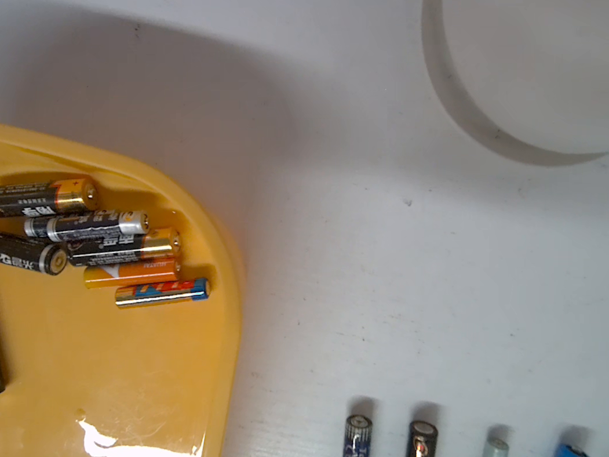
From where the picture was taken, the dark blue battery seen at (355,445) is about 18.0 cm away.
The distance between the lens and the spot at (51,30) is 19.3 cm.
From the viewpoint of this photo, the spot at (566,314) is 18.8 cm away.
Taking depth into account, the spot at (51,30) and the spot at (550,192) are 24.7 cm apart.
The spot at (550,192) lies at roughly 18.7 cm from the camera.
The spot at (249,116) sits 19.0 cm from the camera.
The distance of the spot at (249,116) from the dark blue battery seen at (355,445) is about 15.5 cm.
